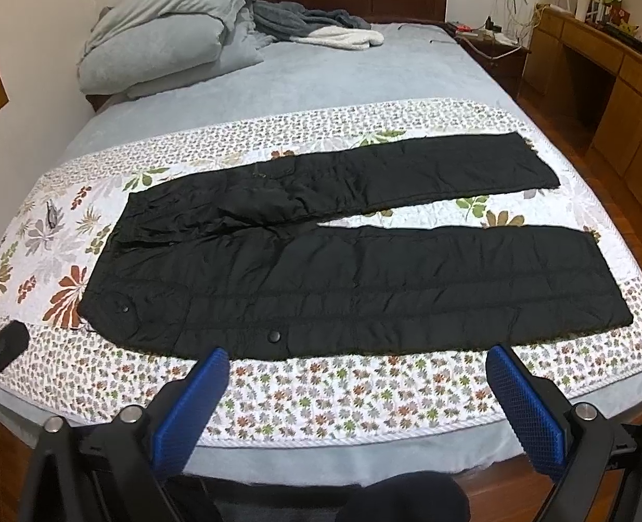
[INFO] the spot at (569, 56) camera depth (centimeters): 125.3
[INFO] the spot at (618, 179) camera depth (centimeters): 109.2
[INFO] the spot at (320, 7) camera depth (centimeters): 141.0
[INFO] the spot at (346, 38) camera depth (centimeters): 111.3
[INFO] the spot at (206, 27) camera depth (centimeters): 89.2
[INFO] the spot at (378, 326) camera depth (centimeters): 40.6
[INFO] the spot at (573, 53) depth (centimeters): 122.0
